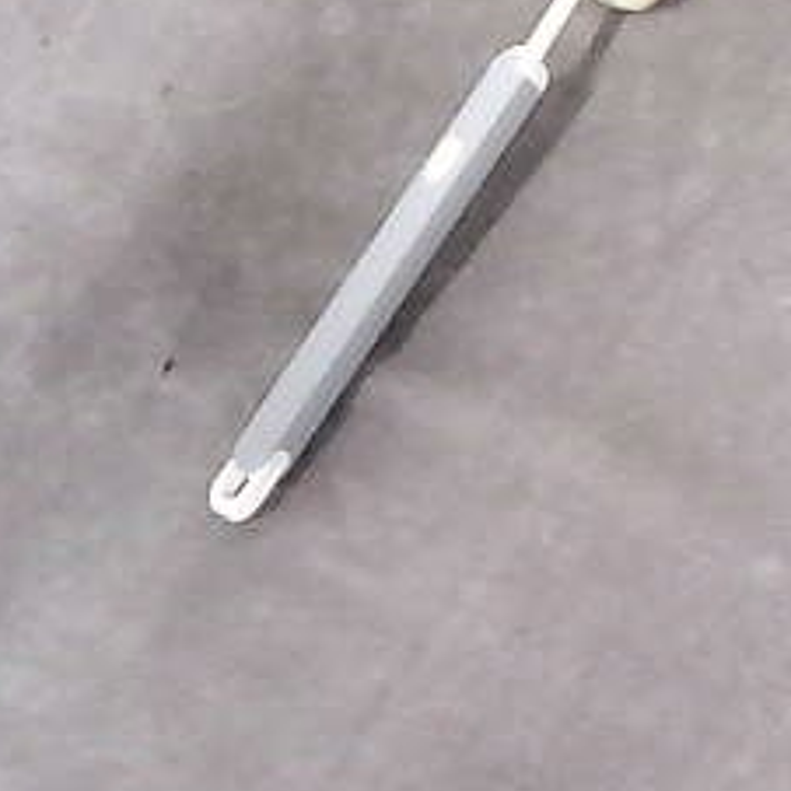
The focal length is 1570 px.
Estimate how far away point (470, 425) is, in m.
0.44
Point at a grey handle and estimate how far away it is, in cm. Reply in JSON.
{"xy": [498, 106], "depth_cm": 46.6}
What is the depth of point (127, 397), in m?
0.49
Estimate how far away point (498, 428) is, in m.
0.44
